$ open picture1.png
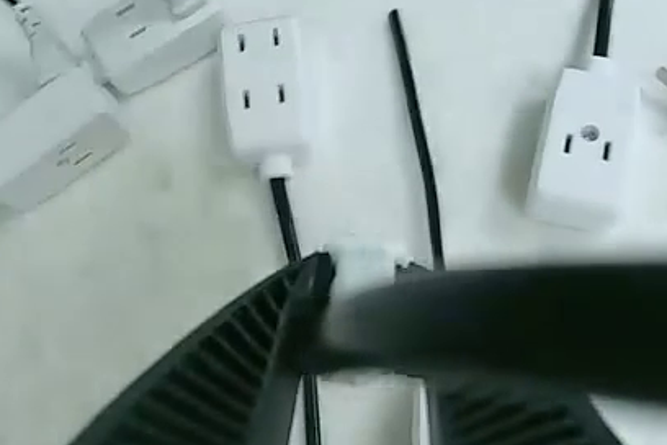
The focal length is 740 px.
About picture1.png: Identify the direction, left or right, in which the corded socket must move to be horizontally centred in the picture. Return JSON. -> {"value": "right"}
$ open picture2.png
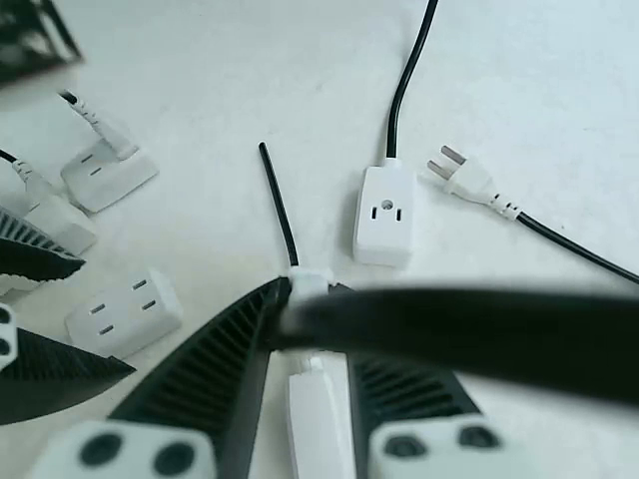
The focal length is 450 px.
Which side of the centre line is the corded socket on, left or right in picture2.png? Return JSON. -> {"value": "left"}
